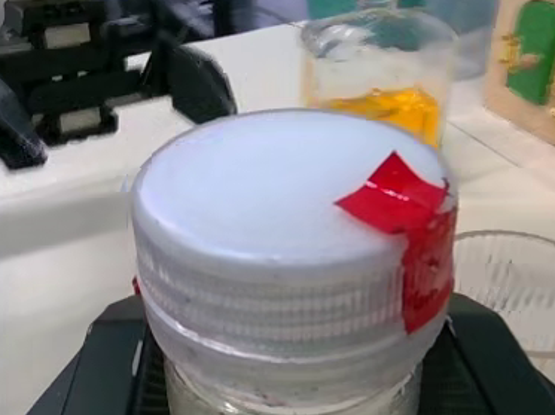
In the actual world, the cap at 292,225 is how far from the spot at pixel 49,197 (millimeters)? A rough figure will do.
~419 millimetres

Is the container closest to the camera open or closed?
It is closed, with its lid on.

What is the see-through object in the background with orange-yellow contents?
It is a clear container, like a beaker or cup.

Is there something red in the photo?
Yes, there is.

